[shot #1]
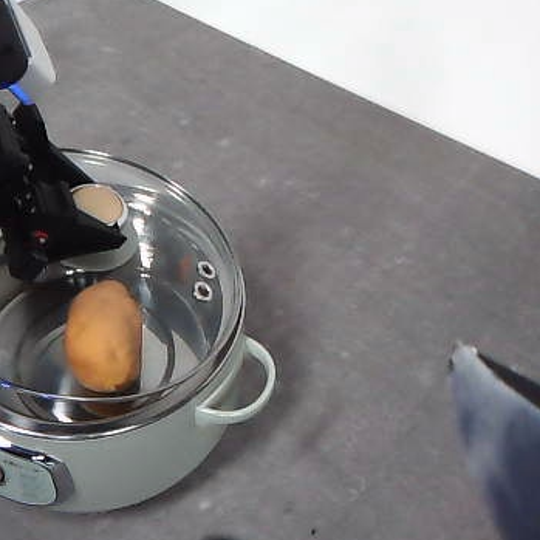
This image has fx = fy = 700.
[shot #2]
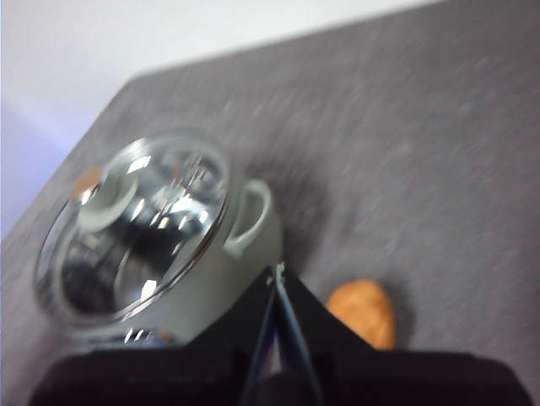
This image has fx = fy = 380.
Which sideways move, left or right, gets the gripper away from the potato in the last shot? left
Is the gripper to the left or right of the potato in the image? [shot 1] right
